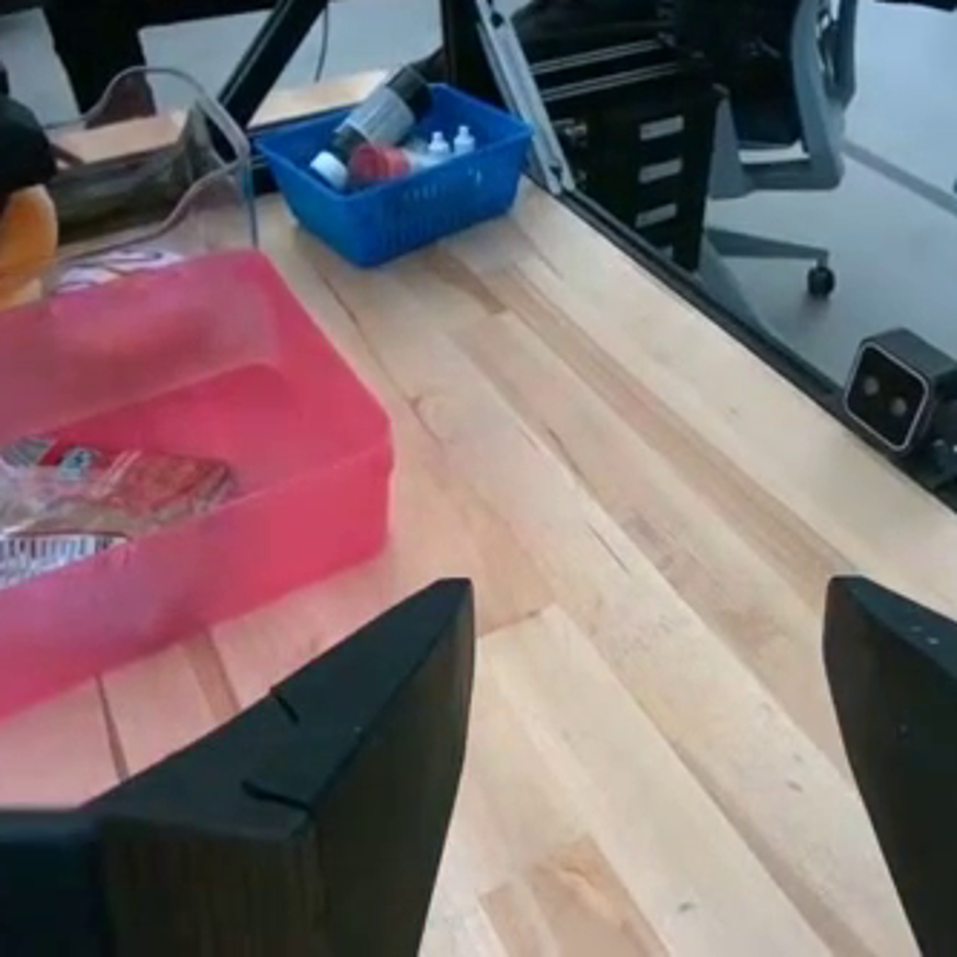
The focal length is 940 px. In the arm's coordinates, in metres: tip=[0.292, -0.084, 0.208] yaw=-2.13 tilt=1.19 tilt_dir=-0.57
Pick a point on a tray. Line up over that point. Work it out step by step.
Tray: pixel (21, 380)
Where the gripper would land: below the picture
Gap right in the picture ≈ -0.277 m
Gap up in the picture ≈ 0.289 m
Picture right, in the arm's axes = (cos(yaw), sin(yaw)) = (cos(-2.13), sin(-2.13)) = (-0.531, -0.848)
Picture up, in the arm's axes = (-sin(yaw), cos(yaw)) = (0.848, -0.531)
Move = gap right × picture right + gap up × picture up = -0.277 × (-0.531, -0.848) + 0.289 × (0.848, -0.531) = (0.392, 0.081) m
Target = tip + move = (0.292, -0.084) + (0.392, 0.081) = (0.684, -0.003) m
Length of the move = √(0.392² + 0.081²) = 0.400 m
Lined up already (within 0.02 m)? 0.400 ≥ 0.02, so no
